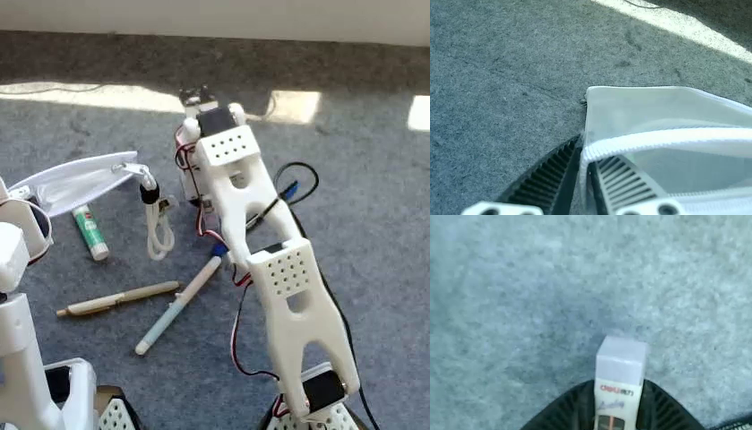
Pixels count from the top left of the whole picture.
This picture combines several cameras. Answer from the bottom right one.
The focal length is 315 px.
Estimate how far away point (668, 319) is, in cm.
13.3
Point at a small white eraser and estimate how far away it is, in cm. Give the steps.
Pixel: (619, 366)
Edges: (595, 407), (637, 413)
Span in the image = √((637 - 595)² + (413 - 407)²) = 42 px
Real span ≈ 1.6 cm
Distance from the camera = focal length · real span / span in the image = 315 · 1.6 / 42 = 12.0 cm
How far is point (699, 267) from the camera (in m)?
0.124
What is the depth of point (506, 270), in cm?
12.6
